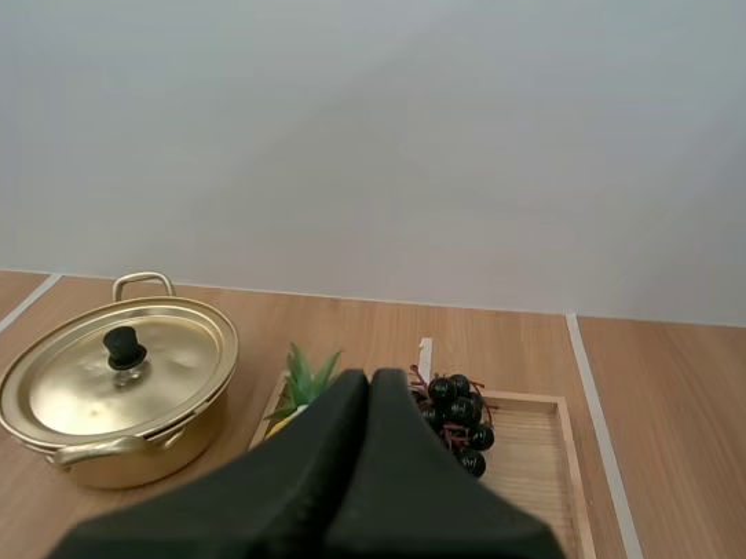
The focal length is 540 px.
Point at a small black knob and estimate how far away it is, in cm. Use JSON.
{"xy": [128, 353], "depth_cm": 41.2}
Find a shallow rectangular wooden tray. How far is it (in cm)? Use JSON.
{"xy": [531, 456], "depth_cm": 44.2}
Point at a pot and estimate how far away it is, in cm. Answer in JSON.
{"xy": [116, 394], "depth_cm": 39.4}
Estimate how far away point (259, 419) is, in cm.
47.4
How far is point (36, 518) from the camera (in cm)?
38.7
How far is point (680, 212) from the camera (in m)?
0.548
